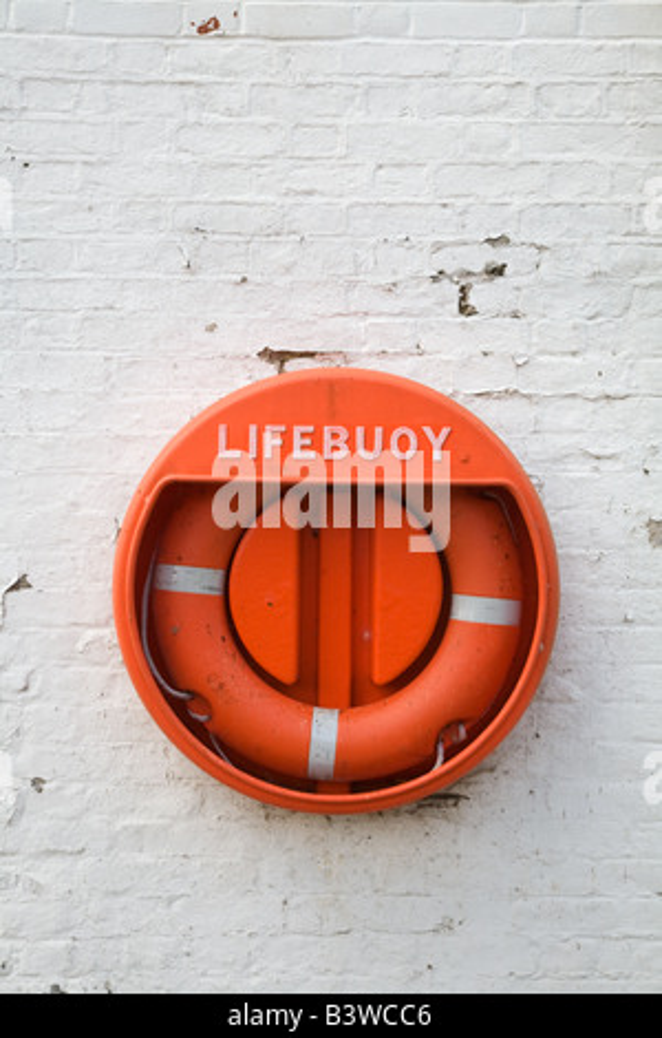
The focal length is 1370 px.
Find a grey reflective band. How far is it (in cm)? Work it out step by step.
Location: (188, 579)
Endpoints: (155, 577), (223, 581)
Span in pixels = sqrt((223 - 155)^2 + (581 - 577)^2) = 68 px
Actual span ≈ 14.3 cm
Depth = focal length * actual span / span in pixels = 1370 * 14.3 / 68 = 288.1 cm
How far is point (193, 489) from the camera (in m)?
2.871
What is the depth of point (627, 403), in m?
3.008
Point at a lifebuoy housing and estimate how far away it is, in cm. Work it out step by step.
Location: (336, 599)
Endpoints: (115, 573), (552, 626)
Span in pixels = sqrt((552 - 115)^2 + (626 - 573)^2) = 440 px
Actual span ≈ 91.5 cm
Depth = focal length * actual span / span in pixels = 1370 * 91.5 / 440 = 284.9 cm
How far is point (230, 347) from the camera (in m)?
3.015
